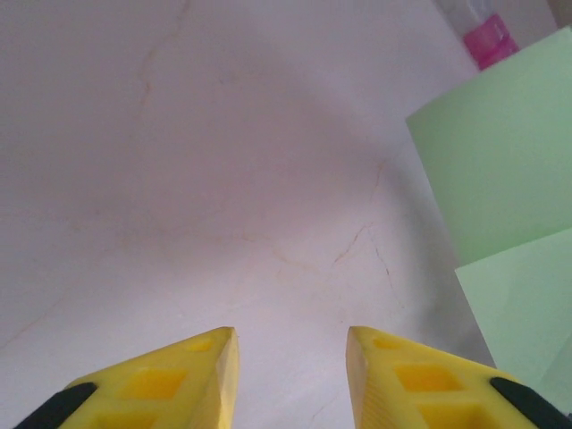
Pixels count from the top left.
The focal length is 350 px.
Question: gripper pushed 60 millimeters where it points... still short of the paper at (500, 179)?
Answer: yes

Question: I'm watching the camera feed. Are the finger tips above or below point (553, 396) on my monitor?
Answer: above

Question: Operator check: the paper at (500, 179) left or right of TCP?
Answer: right

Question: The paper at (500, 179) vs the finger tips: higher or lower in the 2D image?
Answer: higher

